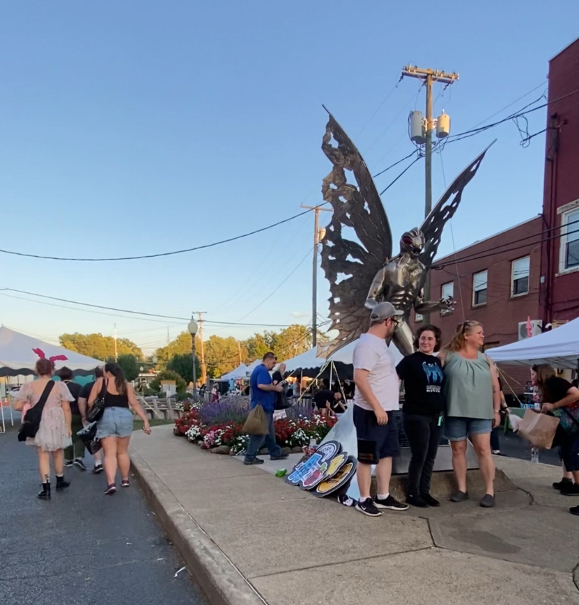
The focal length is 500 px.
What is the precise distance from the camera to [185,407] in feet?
47.6

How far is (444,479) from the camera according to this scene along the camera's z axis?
4.95 meters

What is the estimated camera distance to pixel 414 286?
616cm

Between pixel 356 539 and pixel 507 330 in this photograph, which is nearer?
pixel 356 539

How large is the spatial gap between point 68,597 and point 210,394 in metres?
23.0

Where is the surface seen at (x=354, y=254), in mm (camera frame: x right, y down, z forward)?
(899, -662, 6898)

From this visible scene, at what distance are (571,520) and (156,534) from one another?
3.51 meters

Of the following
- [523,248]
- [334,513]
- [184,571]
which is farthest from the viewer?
[523,248]

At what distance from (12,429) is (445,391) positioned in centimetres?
1504

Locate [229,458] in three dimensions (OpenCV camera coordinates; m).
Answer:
(-0.93, 2.44, 7.86)

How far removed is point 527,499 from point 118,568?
3723 millimetres

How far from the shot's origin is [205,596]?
10.2 feet

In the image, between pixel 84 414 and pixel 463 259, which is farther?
pixel 463 259

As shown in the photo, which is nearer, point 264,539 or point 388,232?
point 264,539

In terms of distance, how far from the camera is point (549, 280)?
49.3ft

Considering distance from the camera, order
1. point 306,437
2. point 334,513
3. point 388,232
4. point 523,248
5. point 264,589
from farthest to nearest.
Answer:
point 523,248 > point 306,437 > point 388,232 > point 334,513 > point 264,589

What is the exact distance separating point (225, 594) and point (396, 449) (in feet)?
6.62

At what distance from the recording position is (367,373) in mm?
4168

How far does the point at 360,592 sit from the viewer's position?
2.76 meters

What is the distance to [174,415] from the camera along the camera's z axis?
2070 cm

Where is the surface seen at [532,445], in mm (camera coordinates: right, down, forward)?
(2806, 1648, 5781)

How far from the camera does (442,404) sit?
446 centimetres

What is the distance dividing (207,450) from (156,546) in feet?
15.6
